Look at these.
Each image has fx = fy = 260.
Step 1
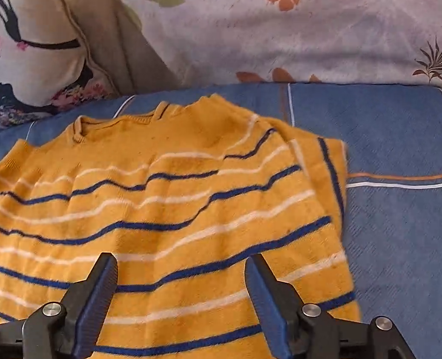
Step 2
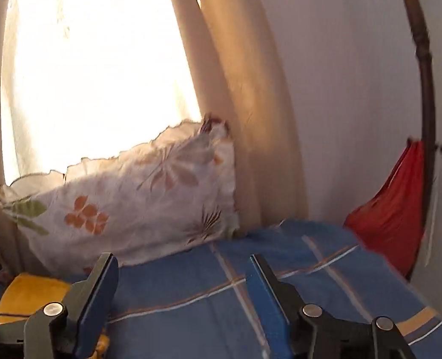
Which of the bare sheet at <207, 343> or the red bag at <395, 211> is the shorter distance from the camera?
the bare sheet
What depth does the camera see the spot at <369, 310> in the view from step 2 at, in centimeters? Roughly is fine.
approx. 32 cm
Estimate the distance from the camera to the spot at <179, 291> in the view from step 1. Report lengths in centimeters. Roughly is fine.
approx. 13 cm
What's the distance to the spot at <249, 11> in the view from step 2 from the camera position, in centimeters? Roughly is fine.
approx. 47 cm
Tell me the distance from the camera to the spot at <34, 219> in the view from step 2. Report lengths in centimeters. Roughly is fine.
approx. 41 cm
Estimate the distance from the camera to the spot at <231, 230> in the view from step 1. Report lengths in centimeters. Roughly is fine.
approx. 15 cm
